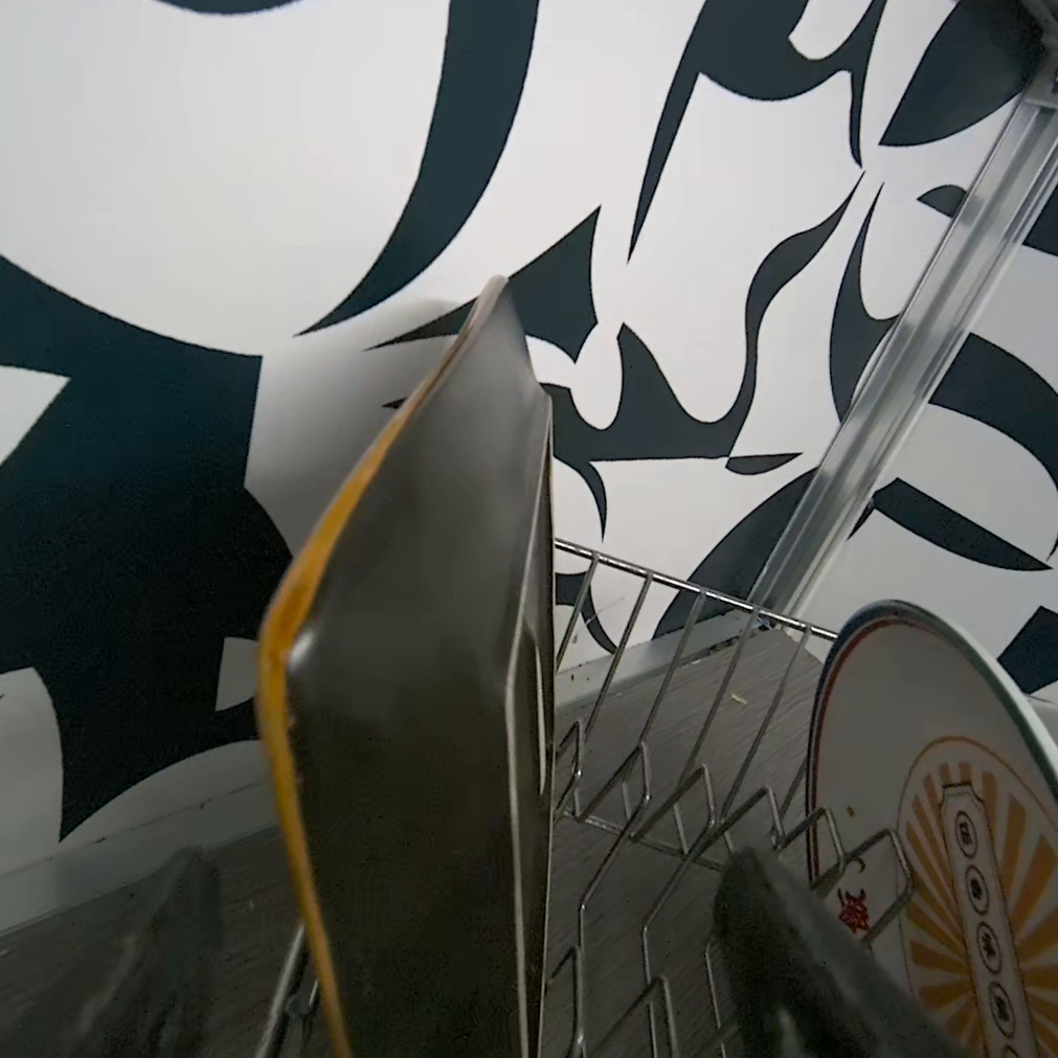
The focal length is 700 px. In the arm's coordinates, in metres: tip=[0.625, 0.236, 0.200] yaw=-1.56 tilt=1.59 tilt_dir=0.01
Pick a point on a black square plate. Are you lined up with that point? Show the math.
Black square plate: at (419, 713)
Where the gripper would land if it went straight down: (443, 949)
Gap right in the image ≈ -0.011 m
Gap up in the image ≈ 0.008 m
Image right, in the arm's axes = (cos(yaw), sin(yaw)) = (cos(-1.56), sin(-1.56)) = (0.011, -1.000)
Image up, in the arm's axes = (-sin(yaw), cos(yaw)) = (1.000, 0.011)
Move = gap right × image right + gap up × image up = -0.011 × (0.011, -1.000) + 0.008 × (1.000, 0.011) = (0.008, 0.011) m
Target = tip + move = (0.625, 0.236) + (0.008, 0.011) = (0.633, 0.247) m
Distance to move = √(0.008² + 0.011²) = 0.014 m
Lined up (within 0.02 m)? 0.014 < 0.02, so yes
